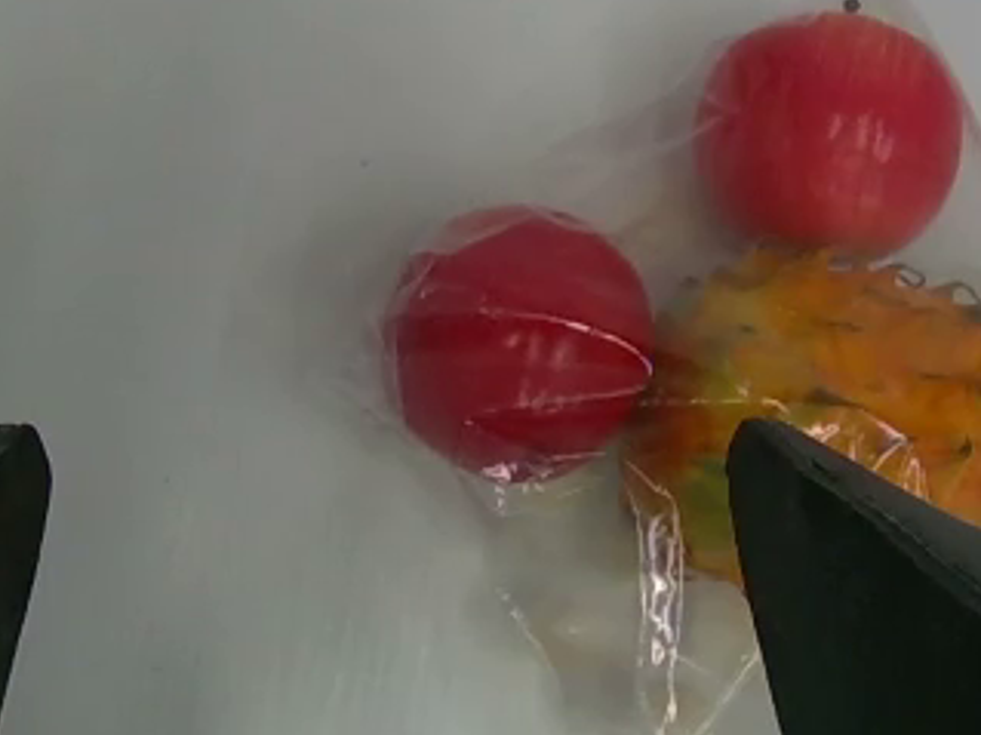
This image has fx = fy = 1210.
1. Which object has less sideways clearance from the picture's right border, the red fruit at <521, 321> or the pineapple? Format: JSON
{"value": "the pineapple"}
2. If arms enter from the left and right edges of the photo and the nearer arm always does the grasp, should the right arm take the pineapple? Format: JSON
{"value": "yes"}
